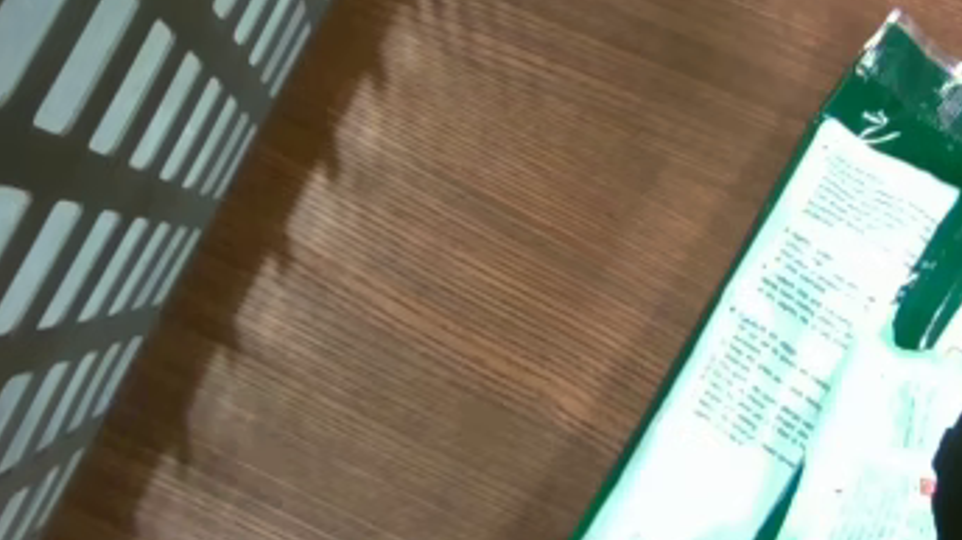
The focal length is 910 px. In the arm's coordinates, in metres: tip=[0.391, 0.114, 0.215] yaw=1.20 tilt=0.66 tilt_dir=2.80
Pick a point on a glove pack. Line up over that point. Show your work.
Glove pack: pixel (882, 398)
Going straight down, the gripper lands at: (475, 379)
Offset right in the picture ~ 0.127 m
Offset up in the picture ~ -0.003 m
Picture right, in the arm's axes = (cos(yaw), sin(yaw)) = (cos(1.20), sin(1.20)) = (0.362, 0.932)
Picture up, in the arm's axes = (-sin(yaw), cos(yaw)) = (-0.932, 0.362)
Move = offset right * picture right + offset up * picture up = 0.127 * (0.362, 0.932) + (-0.003) * (-0.932, 0.362) = (0.049, 0.117) m
Goal = tip + move = (0.391, 0.114) + (0.049, 0.117) = (0.440, 0.231) m
Distance to move = sqrt(0.049**2 + 0.117**2) = 0.127 m
Already lined up (within 0.02 m)? 0.127 >= 0.02, so no
